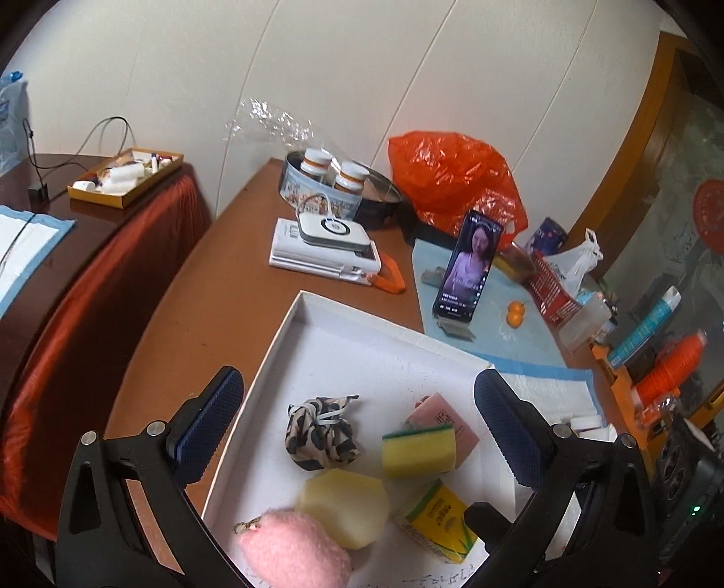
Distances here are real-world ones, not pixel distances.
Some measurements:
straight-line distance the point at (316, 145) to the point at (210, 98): 0.346 m
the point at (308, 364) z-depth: 0.266 m
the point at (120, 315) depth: 0.373 m
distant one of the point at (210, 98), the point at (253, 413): the point at (210, 98)
